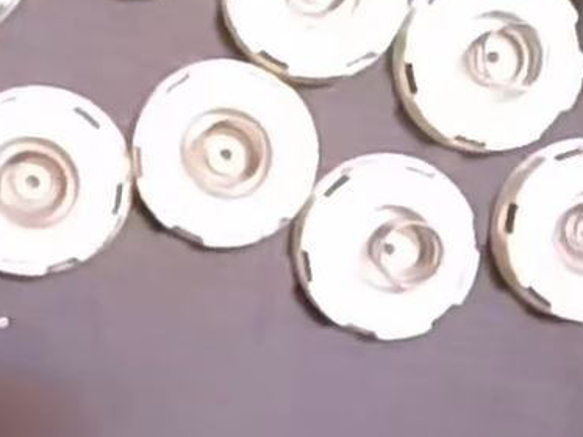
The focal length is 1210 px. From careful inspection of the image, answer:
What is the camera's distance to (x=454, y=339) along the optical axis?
43.4 cm

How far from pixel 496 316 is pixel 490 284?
1.2 centimetres

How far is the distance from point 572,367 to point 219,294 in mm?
131

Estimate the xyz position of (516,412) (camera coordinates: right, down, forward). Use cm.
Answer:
(8.2, 7.1, 43.7)

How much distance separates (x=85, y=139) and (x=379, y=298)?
11.4 centimetres

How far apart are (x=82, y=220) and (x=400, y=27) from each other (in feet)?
0.416

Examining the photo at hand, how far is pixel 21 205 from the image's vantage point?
0.406m

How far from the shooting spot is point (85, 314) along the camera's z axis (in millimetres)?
425

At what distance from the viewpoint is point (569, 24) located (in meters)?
0.409

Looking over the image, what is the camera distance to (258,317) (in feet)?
1.417

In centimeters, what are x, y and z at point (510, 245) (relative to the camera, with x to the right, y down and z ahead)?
(7.6, 1.0, 42.2)

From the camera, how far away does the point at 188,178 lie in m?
0.409

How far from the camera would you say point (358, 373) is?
1.423 feet

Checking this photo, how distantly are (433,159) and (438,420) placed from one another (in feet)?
0.310

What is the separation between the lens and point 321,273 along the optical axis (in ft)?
1.366

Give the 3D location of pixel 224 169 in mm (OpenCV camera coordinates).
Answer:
(-23, -17, 413)

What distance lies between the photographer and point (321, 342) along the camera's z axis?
0.433 meters

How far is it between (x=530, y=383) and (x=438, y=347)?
36 mm
